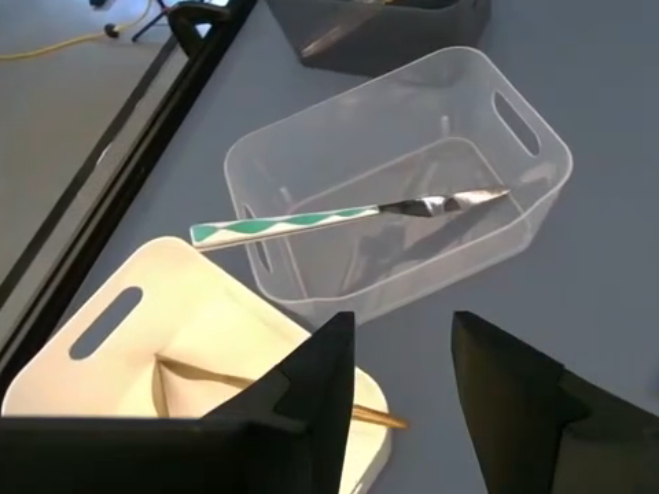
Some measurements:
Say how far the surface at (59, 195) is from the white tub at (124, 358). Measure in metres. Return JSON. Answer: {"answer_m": 1.78}
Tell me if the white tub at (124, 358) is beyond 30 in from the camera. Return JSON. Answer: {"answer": false}
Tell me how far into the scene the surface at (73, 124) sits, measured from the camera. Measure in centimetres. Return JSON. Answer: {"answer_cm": 202}
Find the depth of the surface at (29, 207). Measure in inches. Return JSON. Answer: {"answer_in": 72}
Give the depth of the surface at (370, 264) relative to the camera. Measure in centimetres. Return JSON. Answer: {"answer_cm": 33}
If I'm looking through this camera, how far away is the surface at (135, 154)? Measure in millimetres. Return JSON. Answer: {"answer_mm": 442}
